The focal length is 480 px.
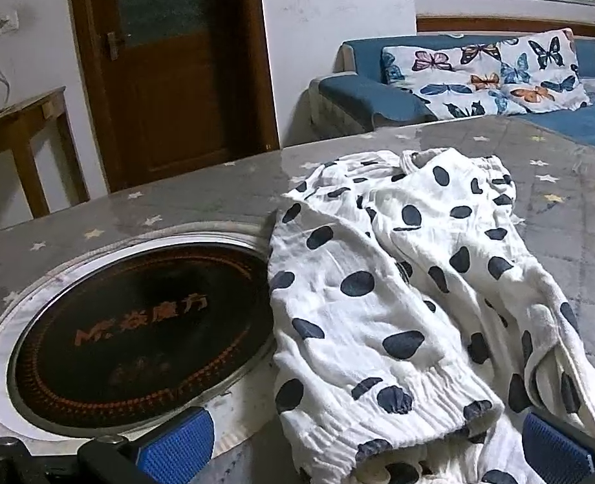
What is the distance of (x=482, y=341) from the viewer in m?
0.26

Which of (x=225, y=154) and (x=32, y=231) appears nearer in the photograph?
(x=32, y=231)

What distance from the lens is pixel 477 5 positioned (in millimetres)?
2623

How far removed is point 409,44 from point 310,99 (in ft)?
1.80

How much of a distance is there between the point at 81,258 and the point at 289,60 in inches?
76.65

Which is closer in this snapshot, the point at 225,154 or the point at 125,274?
the point at 125,274

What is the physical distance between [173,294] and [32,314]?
5.73 inches

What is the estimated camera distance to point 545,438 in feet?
0.34

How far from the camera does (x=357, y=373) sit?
0.704 feet

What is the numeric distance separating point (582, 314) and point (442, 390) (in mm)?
148

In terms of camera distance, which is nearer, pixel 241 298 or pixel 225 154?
pixel 241 298

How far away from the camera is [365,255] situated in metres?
0.30

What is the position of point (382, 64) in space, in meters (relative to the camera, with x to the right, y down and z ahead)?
(0.373, -0.841, 2.131)

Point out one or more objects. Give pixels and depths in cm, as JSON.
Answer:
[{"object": "dark inset hob", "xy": [139, 333], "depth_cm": 34.2}, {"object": "spotted trousers", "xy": [397, 294], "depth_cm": 26.4}]

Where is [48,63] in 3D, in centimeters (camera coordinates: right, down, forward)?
(-117.6, -84.7, 191.5)

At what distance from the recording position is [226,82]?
2.38 meters

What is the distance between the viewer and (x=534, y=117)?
6.397ft

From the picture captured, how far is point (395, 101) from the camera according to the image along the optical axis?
154.4 cm
